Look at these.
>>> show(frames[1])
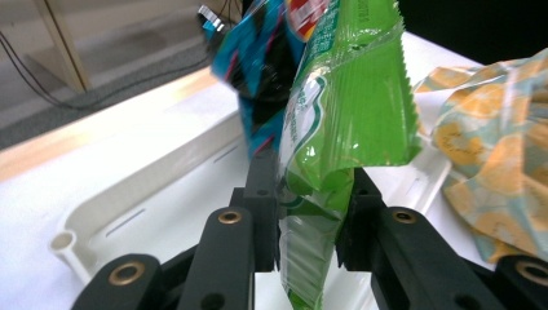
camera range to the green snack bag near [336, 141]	67 mm
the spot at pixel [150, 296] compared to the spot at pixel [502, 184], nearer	the spot at pixel [150, 296]
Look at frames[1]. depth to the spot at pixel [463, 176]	274 mm
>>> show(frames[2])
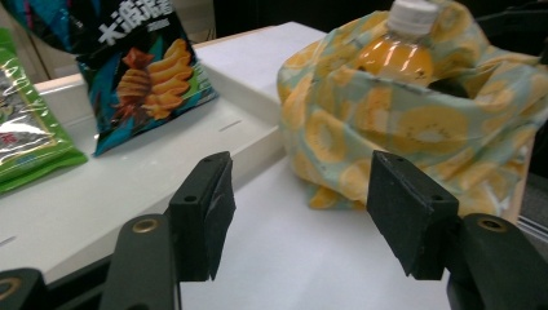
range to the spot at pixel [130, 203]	242 mm
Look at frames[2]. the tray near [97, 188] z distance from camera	251 mm
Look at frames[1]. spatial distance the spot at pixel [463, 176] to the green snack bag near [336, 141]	270 mm
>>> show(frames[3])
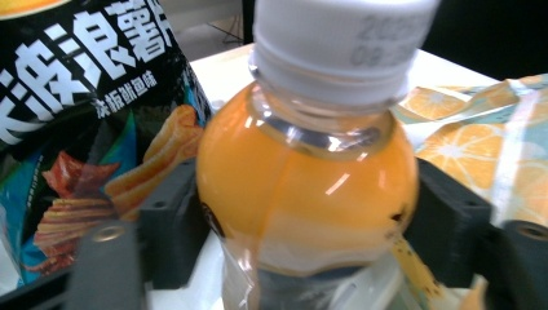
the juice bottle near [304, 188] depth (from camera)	60 mm
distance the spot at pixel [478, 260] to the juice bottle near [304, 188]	46 mm
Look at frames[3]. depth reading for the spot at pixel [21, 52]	89 mm
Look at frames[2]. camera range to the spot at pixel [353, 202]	255 mm
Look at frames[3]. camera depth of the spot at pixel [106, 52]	100 mm
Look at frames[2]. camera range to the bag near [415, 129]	196 mm
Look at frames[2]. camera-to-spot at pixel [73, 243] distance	210 mm
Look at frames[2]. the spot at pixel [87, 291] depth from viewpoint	61 mm
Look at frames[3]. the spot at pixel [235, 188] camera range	65 mm
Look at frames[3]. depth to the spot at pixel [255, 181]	63 mm
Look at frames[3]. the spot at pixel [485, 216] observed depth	65 mm
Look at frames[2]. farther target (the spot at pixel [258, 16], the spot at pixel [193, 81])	the spot at pixel [258, 16]
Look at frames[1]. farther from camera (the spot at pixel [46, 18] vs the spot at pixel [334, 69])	the spot at pixel [46, 18]
